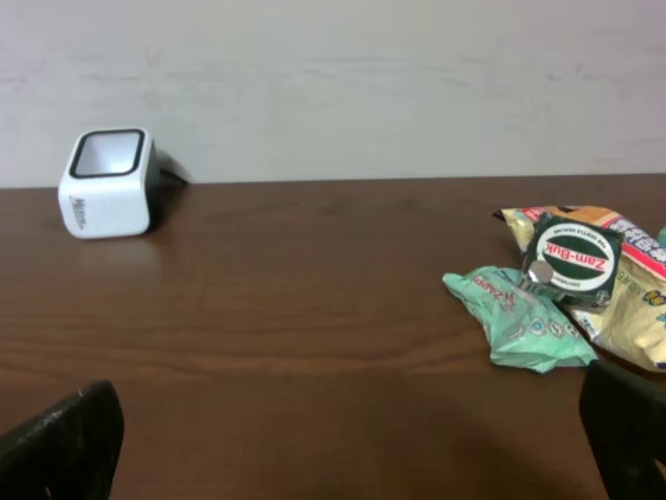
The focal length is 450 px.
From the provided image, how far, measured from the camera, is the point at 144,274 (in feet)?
1.436

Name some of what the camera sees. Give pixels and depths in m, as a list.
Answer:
- plain pale wall (387, 70): 0.544 m

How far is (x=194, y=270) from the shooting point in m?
0.443

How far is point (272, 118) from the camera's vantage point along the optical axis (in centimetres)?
57.4

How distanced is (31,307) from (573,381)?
17.47 inches

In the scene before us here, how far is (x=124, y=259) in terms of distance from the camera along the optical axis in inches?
18.27

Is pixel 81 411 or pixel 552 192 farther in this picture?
pixel 552 192

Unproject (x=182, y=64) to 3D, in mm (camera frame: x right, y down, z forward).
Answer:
(-179, -220, 534)

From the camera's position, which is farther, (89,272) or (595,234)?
(89,272)

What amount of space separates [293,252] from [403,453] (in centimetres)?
24.6

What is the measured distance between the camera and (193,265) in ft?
1.469

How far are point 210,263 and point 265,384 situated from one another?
175mm

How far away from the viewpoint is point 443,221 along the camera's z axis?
0.515m

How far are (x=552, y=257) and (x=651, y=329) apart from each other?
8.3 cm

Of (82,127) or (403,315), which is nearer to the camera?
(403,315)

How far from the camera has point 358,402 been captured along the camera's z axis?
30.1cm

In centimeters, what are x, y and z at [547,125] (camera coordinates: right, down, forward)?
(28.2, -16.3, 58.4)

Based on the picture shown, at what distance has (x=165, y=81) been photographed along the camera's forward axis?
546 millimetres
